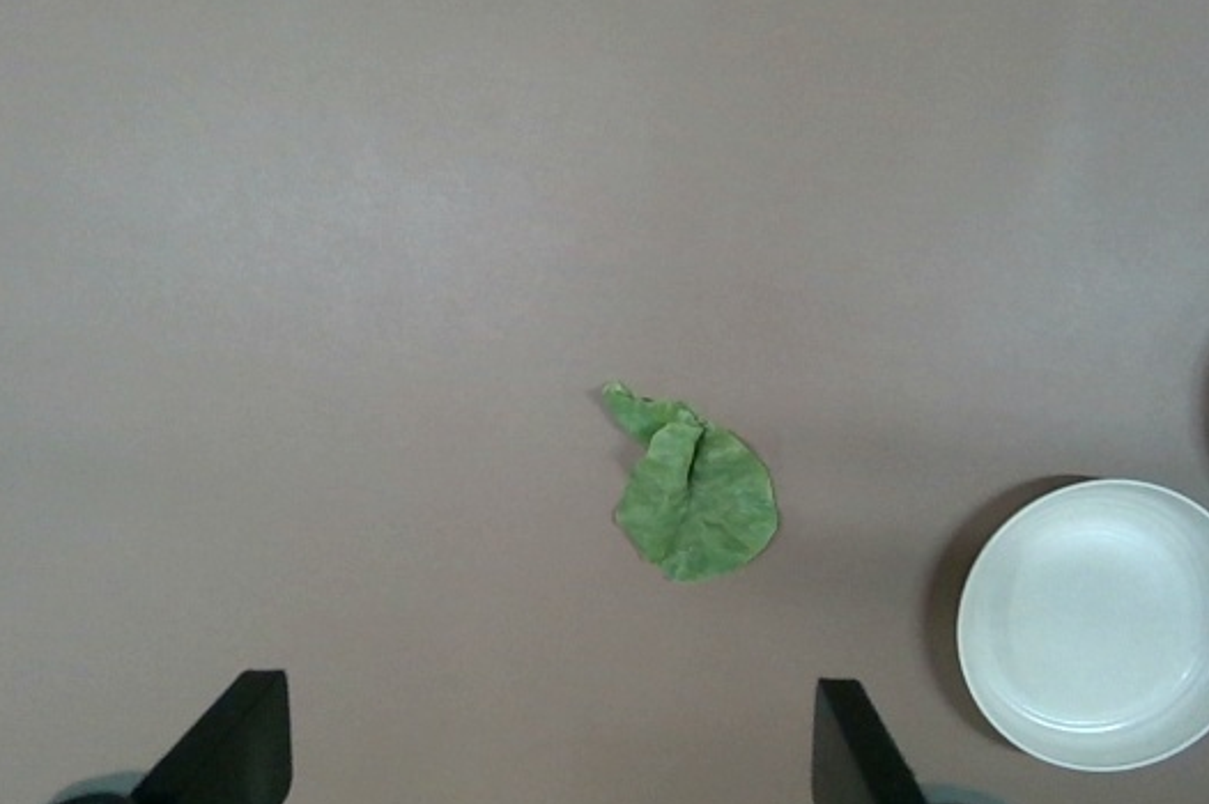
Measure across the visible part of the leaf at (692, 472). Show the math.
Actual span: about 11.8 cm
Endpoints: (686, 405), (703, 576)
Span in the image = sqrt((703 - 686)^2 + (576 - 405)^2) = 172 px
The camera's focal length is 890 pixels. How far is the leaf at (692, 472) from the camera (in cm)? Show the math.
Distance from the camera = focal length * actual span / span in the image = 890 * 11.8 / 172 = 61.1 cm
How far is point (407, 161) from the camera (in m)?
0.592
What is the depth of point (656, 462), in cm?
59.3
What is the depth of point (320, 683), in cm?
62.2
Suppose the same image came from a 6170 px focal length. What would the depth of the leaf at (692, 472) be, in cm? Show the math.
Distance from the camera = focal length * actual span / span in the image = 6170 * 11.8 / 172 = 423.3 cm
